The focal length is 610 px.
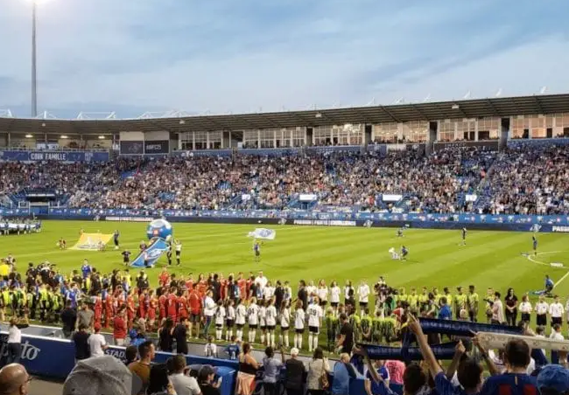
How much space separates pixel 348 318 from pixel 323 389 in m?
6.00

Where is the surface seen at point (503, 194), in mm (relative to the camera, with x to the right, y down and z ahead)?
(21649, -296, 59720)

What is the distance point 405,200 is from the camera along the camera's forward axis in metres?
63.7

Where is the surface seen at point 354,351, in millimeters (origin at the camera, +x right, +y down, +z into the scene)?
(1493, 3265, 12882)

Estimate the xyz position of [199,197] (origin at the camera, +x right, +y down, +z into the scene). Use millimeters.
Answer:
(-10272, -44, 74321)

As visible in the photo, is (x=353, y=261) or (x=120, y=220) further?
(x=120, y=220)

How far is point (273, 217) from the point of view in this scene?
60.3m

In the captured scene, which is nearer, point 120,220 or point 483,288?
point 483,288

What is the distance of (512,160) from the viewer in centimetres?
6658

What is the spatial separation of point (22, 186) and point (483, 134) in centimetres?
5846

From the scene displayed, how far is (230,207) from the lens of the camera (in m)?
69.9

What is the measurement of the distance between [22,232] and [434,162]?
44.1 m

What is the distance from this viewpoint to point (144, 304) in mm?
19875

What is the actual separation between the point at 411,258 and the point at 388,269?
4.10 metres

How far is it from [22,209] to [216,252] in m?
37.2

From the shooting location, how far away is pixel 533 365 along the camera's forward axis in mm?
10020

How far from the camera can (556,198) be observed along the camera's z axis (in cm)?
5613

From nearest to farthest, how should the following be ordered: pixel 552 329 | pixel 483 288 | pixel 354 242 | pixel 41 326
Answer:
1. pixel 552 329
2. pixel 41 326
3. pixel 483 288
4. pixel 354 242

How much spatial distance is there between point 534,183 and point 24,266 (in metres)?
47.8

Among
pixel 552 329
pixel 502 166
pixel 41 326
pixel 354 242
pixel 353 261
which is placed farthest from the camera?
pixel 502 166

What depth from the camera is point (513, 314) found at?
63.5 ft

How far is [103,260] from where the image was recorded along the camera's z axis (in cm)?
3580

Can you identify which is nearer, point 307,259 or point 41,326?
point 41,326
